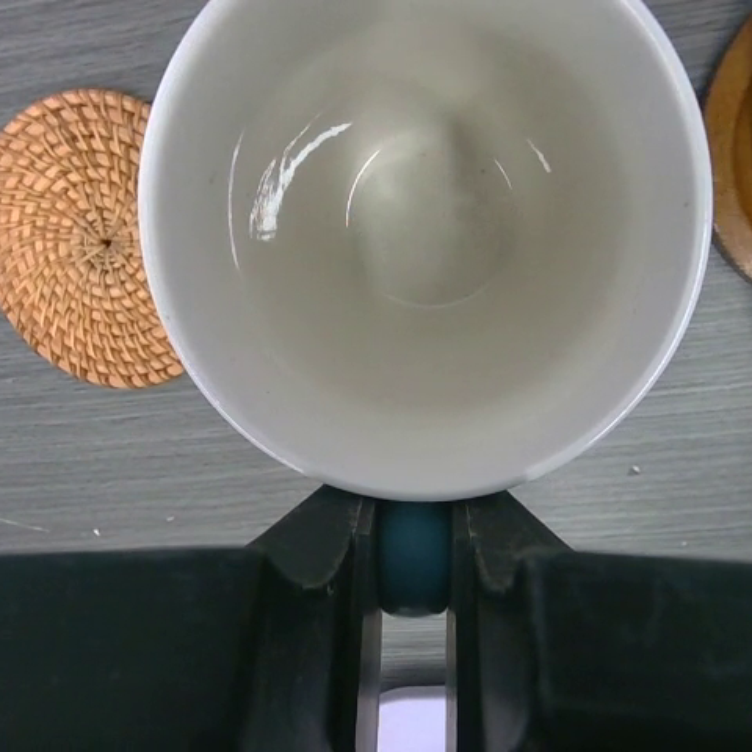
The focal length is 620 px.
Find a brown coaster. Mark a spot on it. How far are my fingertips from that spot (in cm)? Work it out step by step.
Where the fingertips would meet: at (410, 448), depth ≈ 14.9 cm
Brown coaster: at (55, 199), depth ≈ 22.0 cm
Forward = object depth - fingertip depth = 22.0 - 14.9 = 7.1 cm
Right of the fingertips ≈ -13.0 cm
Down from the fingertips ≈ -8.2 cm
Straight-line distance = √(forward² + right² + down²) = √(7.1² + (-13.0)² + (-8.2)²) = 16.9 cm
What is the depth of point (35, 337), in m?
0.236
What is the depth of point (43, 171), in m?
0.218
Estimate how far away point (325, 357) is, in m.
0.111
